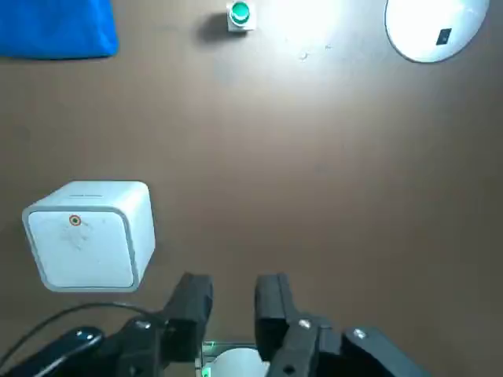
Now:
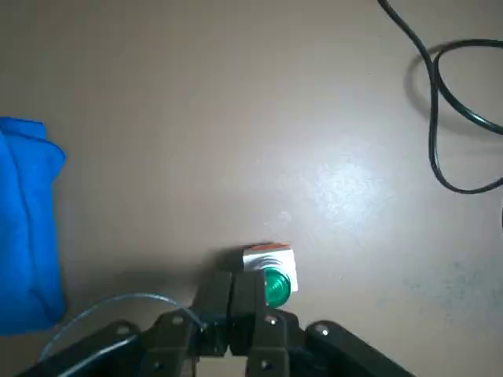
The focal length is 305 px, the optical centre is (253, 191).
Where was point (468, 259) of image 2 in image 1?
[361, 32]
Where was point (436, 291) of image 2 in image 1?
[340, 52]
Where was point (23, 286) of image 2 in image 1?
[97, 21]
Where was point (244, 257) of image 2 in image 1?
[227, 5]
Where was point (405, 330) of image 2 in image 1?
[318, 75]
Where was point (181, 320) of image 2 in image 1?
on the gripper
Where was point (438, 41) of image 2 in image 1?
out of view
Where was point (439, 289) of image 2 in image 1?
[342, 51]
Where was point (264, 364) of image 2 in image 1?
on the gripper
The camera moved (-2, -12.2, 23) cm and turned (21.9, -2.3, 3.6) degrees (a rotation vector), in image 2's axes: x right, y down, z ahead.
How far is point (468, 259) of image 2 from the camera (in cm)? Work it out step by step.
Match in image 1: (361, 32)
Lens distortion: small
Corrected for the turn = (361, 32) rotated by (-21.9, 2.3, -3.6) degrees = (356, 154)
Shift in x = 356 - 468 = -112 px
Pixels from centre = 356 - 253 = 103 px
Depth = (focal length * move right - pixels from centre * move ahead) / shift = (305 * (-2) - 103 * 23) / (-112) = (-610 - 2369) / (-112) = -2979 / (-112) = 26.6 cm
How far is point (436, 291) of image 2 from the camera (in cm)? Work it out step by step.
Match in image 1: (340, 52)
Lens distortion: small
Corrected for the turn = (340, 52) rotated by (-21.9, 2.3, -3.6) degrees = (340, 171)
Shift in y = 171 - 291 = -120 px
Pixels from centre = 171 - 191 = -20 px
Depth = (focal length * move down - pixels from centre * move ahead) / shift = (305 * (-12.2) - (-20) * 23) / (-120) = (-3721 - (-460)) / (-120) = -3261 / (-120) = 27.2 cm
